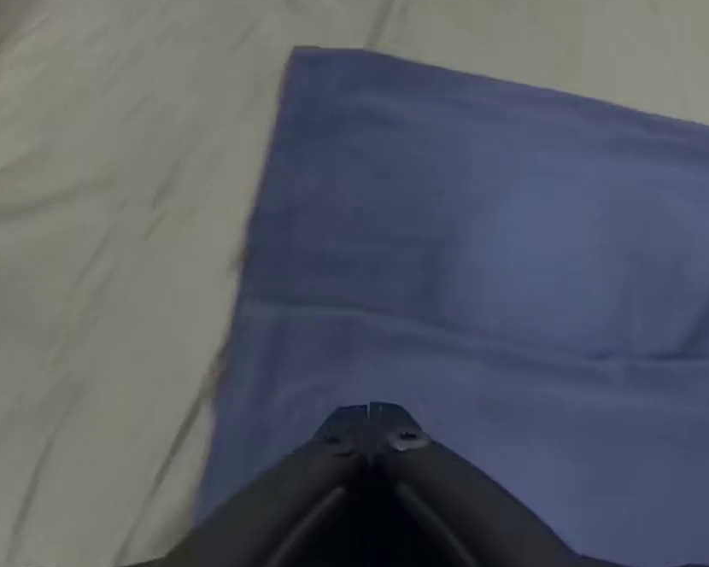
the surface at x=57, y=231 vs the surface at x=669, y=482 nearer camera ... The surface at x=669, y=482.
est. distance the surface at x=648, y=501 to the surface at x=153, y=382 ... 24.0 centimeters.
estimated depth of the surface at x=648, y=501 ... 19.5 centimeters.
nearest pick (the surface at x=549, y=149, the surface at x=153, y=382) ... The surface at x=153, y=382.
